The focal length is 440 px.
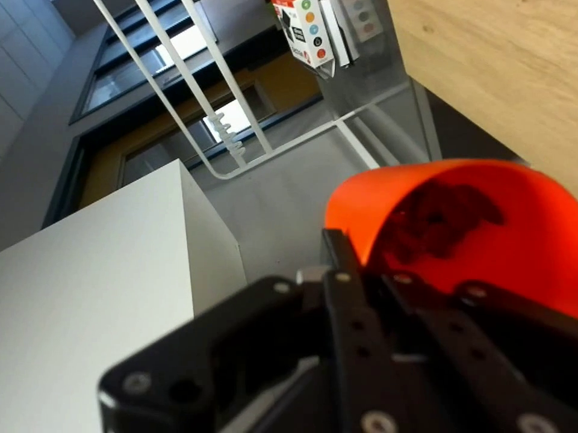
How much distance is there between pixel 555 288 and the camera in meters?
0.178

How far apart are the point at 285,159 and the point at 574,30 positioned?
140.8 cm

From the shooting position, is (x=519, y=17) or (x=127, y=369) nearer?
(x=127, y=369)

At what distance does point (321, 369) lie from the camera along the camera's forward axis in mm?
94

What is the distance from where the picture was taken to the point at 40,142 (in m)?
2.540

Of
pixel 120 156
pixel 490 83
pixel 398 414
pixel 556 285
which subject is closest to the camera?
pixel 398 414

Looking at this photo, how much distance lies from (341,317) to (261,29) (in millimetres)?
2940

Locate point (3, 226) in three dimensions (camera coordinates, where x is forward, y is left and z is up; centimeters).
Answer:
(195.7, 131.8, -4.6)

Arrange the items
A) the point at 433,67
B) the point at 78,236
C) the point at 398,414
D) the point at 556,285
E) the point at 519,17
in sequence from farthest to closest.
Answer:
the point at 78,236, the point at 433,67, the point at 519,17, the point at 556,285, the point at 398,414

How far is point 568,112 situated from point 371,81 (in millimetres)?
746

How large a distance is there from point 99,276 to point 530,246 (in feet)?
2.815

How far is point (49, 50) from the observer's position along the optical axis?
349.5cm

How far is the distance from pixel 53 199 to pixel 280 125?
3.730ft

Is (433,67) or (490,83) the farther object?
(433,67)

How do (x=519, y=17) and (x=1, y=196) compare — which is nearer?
(x=519, y=17)

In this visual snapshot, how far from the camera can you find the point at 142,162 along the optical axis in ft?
8.161

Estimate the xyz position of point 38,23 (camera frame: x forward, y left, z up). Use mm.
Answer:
(3483, 2049, 1584)

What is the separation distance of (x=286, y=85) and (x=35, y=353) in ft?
6.576

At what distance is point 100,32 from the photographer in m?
3.883

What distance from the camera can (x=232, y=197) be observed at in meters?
1.674

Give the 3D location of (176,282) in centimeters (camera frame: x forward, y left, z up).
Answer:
(79.8, 20.7, -12.2)

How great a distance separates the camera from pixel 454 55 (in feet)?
1.839

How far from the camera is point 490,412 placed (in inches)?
2.98
